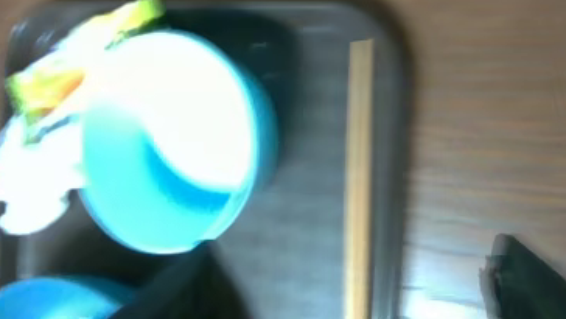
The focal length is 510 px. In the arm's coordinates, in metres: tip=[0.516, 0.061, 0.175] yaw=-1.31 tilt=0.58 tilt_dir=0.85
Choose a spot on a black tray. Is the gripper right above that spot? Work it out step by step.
Black tray: pixel (285, 30)
Spot straight below the gripper: (468, 176)
Gap right in the image ≈ -0.105 m
Gap up in the image ≈ 0.083 m
Image right, in the arm's axes = (cos(yaw), sin(yaw)) = (cos(-1.31), sin(-1.31)) = (0.258, -0.966)
Image up, in the arm's axes = (-sin(yaw), cos(yaw)) = (0.966, 0.258)
Move = gap right × image right + gap up × image up = -0.105 × (0.258, -0.966) + 0.083 × (0.966, 0.258) = (0.053, 0.123) m
Target = tip + move = (0.516, 0.061) + (0.053, 0.123) = (0.569, 0.184) m
Length of the move = √(0.053² + 0.123²) = 0.134 m
Lined up (within 0.02 m)? 0.134 ≥ 0.02, so no
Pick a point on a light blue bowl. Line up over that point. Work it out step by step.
Light blue bowl: pixel (44, 310)
Spot straight below the gripper: (468, 176)
Gap right in the image ≈ -0.290 m
Gap up in the image ≈ -0.105 m
Image right, in the arm's axes = (cos(yaw), sin(yaw)) = (cos(-1.31), sin(-1.31)) = (0.258, -0.966)
Image up, in the arm's axes = (-sin(yaw), cos(yaw)) = (0.966, 0.258)
Move = gap right × image right + gap up × image up = -0.290 × (0.258, -0.966) + (-0.105) × (0.966, 0.258) = (-0.176, 0.253) m
Target = tip + move = (0.516, 0.061) + (-0.176, 0.253) = (0.340, 0.314) m
Length of the move = √((-0.176)² + 0.253²) = 0.308 m
Lined up already (within 0.02 m)? 0.308 ≥ 0.02, so no
